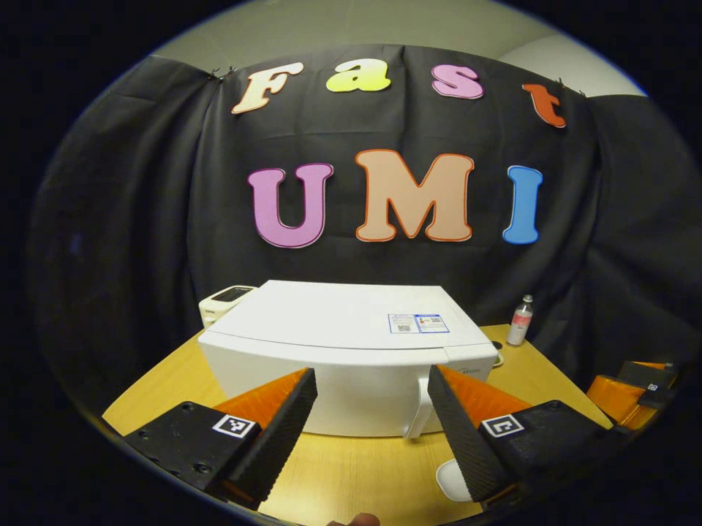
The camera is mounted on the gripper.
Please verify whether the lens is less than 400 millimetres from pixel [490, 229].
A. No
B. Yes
A
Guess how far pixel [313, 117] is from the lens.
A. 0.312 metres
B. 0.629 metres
B
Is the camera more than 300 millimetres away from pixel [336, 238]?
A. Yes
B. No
A
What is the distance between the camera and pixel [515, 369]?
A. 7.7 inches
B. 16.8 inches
B
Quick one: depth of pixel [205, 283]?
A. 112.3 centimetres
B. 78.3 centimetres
B
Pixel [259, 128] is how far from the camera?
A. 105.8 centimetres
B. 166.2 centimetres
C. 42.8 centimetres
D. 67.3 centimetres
D
